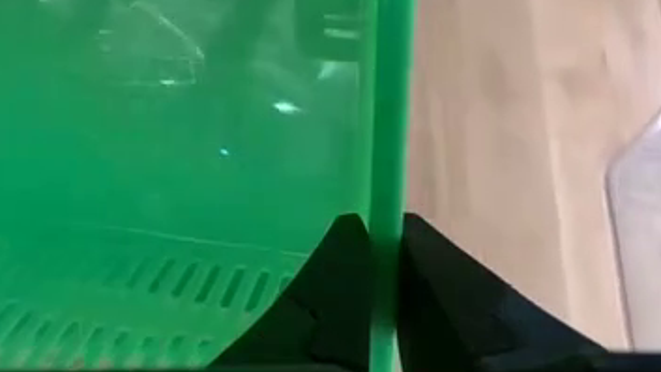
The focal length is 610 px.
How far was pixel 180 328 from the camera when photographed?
0.547 ft

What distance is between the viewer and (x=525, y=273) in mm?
285

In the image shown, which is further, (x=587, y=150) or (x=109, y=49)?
(x=587, y=150)

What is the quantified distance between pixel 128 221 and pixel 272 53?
0.245 ft

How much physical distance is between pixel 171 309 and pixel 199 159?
0.043 metres

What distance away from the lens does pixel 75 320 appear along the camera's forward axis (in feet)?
0.552

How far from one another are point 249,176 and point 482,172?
15.6 cm

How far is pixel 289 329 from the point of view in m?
0.066

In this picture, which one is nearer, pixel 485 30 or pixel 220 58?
pixel 220 58

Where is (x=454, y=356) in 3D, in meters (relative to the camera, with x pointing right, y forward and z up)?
(0.013, 0.066, -0.018)

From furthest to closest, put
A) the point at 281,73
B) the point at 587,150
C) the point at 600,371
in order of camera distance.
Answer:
1. the point at 587,150
2. the point at 281,73
3. the point at 600,371

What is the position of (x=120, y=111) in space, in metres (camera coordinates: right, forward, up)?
(-0.062, 0.179, 0.022)

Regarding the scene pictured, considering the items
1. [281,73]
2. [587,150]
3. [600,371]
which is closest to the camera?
[600,371]

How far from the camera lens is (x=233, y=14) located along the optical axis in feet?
0.526

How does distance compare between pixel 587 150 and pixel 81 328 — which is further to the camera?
pixel 587 150

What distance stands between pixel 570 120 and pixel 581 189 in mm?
39

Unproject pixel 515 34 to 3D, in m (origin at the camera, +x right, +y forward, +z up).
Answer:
(0.104, 0.338, 0.085)

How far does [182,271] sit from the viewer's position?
0.598ft

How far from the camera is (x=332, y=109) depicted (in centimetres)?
16.6

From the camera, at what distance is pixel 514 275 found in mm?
283

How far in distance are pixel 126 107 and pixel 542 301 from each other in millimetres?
202

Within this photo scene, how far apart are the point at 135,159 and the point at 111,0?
4.8cm

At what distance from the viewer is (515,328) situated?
0.221 ft
